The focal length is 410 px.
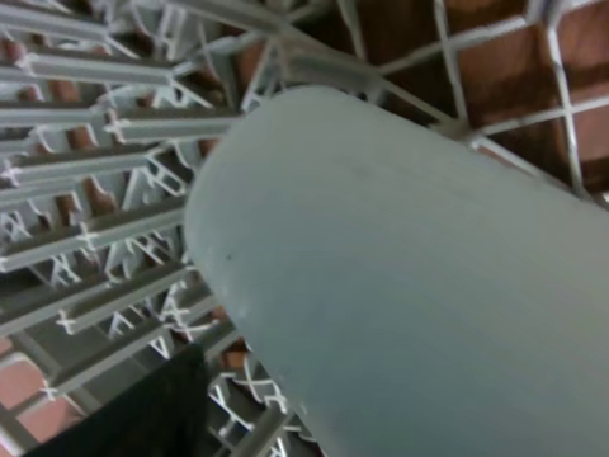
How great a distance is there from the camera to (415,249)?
6.7 centimetres

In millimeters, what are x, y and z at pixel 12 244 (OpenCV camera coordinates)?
(-152, 8, 222)

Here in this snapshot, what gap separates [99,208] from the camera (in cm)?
30.6

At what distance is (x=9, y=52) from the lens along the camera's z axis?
30.0cm

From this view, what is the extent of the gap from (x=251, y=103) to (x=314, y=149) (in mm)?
144

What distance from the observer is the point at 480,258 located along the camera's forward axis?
63mm

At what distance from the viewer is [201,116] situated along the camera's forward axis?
0.630 ft

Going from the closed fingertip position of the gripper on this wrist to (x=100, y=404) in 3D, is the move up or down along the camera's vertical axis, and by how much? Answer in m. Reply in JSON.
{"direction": "down", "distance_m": 0.082}

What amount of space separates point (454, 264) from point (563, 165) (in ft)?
0.449

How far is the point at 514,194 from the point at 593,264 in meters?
0.017

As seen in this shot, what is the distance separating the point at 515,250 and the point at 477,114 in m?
0.136

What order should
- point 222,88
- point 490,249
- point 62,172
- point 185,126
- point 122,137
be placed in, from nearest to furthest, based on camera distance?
point 490,249
point 122,137
point 185,126
point 62,172
point 222,88

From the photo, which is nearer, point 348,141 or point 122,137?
point 348,141

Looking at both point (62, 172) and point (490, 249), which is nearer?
point (490, 249)

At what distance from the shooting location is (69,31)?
0.749 feet

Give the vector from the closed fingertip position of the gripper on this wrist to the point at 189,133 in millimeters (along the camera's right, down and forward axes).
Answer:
(-57, -77, 95)

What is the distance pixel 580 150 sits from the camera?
0.164m

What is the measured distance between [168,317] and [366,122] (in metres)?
0.244

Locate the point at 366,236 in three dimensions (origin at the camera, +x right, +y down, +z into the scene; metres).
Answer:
(0.011, 0.001, 0.071)

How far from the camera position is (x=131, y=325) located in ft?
0.999

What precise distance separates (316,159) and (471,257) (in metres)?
0.034

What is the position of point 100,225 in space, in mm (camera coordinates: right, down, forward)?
(-87, -1, 182)

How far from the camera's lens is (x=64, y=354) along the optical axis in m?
0.297

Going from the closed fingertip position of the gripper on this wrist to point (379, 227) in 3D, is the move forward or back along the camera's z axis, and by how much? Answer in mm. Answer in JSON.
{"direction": "back", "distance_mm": 24}

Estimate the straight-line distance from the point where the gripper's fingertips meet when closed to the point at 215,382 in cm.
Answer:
20.6

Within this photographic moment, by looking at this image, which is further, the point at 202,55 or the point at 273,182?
the point at 202,55

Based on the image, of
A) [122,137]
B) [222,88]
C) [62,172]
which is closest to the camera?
[122,137]
